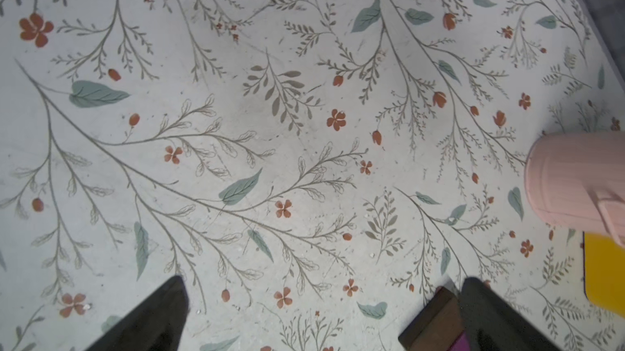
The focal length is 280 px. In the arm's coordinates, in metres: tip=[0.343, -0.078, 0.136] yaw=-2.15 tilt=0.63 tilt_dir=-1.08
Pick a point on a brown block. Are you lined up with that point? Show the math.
Brown block: at (431, 334)
Where the gripper would land if lowered straight down: (273, 218)
Gap right in the image ≈ 0.127 m
Gap up in the image ≈ -0.094 m
Image right, in the arm's axes = (cos(yaw), sin(yaw)) = (cos(-2.15), sin(-2.15)) = (-0.547, -0.837)
Image up, in the arm's axes = (-sin(yaw), cos(yaw)) = (0.837, -0.547)
Move = gap right * image right + gap up * image up = 0.127 * (-0.547, -0.837) + (-0.094) * (0.837, -0.547) = (-0.148, -0.055) m
Goal = tip + move = (0.343, -0.078) + (-0.148, -0.055) = (0.195, -0.133) m
Distance to move = sqrt((-0.148)^2 + (-0.055)^2) = 0.158 m
Lined up (within 0.02 m)? 0.158 >= 0.02, so no
